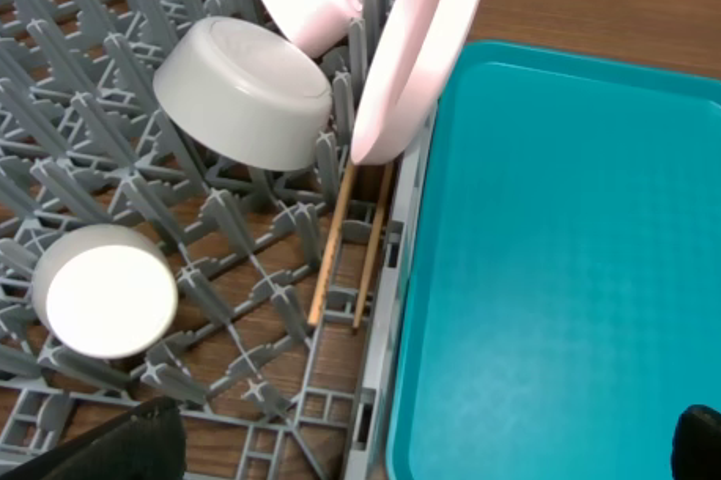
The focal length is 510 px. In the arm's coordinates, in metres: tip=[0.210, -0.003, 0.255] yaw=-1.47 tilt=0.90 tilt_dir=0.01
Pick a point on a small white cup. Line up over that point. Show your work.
Small white cup: at (104, 288)
Spot straight below the gripper: (381, 469)
Offset right in the image ~ -0.143 m
Offset up in the image ~ 0.075 m
Image right, in the arm's axes = (cos(yaw), sin(yaw)) = (cos(-1.47), sin(-1.47)) = (0.101, -0.995)
Image up, in the arm's axes = (-sin(yaw), cos(yaw)) = (0.995, 0.101)
Move = offset right * image right + offset up * image up = -0.143 * (0.101, -0.995) + 0.075 * (0.995, 0.101) = (0.060, 0.150) m
New position = tip + move = (0.210, -0.003) + (0.060, 0.150) = (0.270, 0.147) m
Length of the move = sqrt(0.060**2 + 0.150**2) = 0.162 m
Lined up before moving (within 0.02 m)? 0.162 >= 0.02, so no
